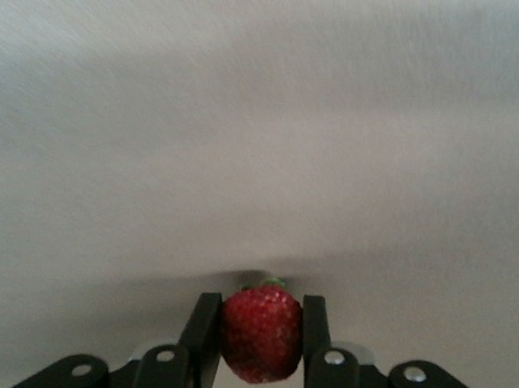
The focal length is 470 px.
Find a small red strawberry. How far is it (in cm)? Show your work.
Location: (260, 315)
Opposite edges: (261, 285), (261, 382)
Span in pixels = 382 - 285 = 97 px
Real span ~ 2.9 cm
Depth = focal length * real span / span in pixels = 470 * 2.9 / 97 = 14.1 cm
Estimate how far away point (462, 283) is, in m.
0.173
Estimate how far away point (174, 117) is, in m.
0.151
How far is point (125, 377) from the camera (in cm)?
11.6
